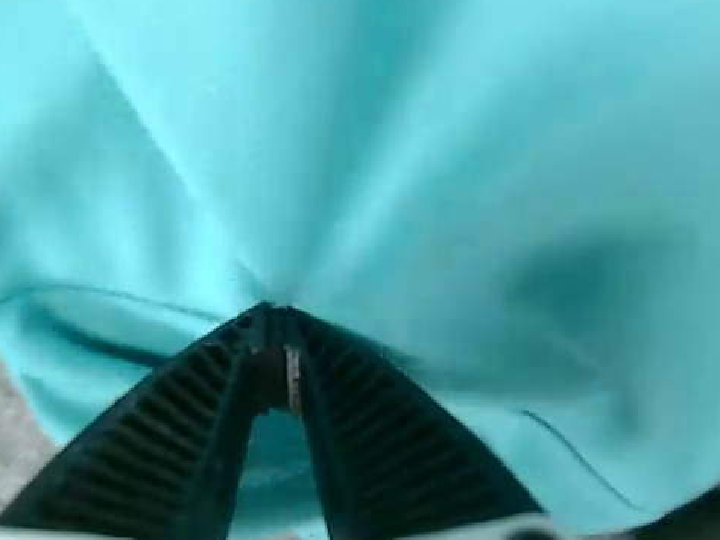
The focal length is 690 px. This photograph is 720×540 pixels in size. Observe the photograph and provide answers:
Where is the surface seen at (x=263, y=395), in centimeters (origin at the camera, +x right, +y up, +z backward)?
(-1.7, -2.2, -12.2)

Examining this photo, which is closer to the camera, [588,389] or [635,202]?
[635,202]

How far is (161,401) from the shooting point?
0.333 ft

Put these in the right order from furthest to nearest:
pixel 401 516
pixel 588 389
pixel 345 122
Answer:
pixel 588 389, pixel 345 122, pixel 401 516

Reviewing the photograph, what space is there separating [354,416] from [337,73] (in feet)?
0.167

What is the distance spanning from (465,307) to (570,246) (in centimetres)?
2.2

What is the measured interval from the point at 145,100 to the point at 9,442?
11.0 cm

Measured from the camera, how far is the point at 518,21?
95mm

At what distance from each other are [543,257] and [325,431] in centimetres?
4.8

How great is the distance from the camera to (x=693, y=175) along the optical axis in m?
0.105

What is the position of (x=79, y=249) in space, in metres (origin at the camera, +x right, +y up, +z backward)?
(-0.053, 0.004, -0.127)

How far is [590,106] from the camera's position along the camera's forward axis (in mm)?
102

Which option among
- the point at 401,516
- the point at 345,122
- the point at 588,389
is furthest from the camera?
the point at 588,389

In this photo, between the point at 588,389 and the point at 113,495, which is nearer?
the point at 113,495

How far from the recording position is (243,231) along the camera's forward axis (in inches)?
4.74

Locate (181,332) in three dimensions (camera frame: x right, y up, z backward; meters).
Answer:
(-0.035, -0.012, -0.135)

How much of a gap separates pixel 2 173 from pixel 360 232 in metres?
0.064

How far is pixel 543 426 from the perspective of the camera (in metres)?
0.143

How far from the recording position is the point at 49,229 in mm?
125

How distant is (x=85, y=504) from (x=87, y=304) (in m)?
0.058

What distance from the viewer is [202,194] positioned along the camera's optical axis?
4.63 inches

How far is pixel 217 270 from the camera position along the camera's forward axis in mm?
127

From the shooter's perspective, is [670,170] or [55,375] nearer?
[670,170]
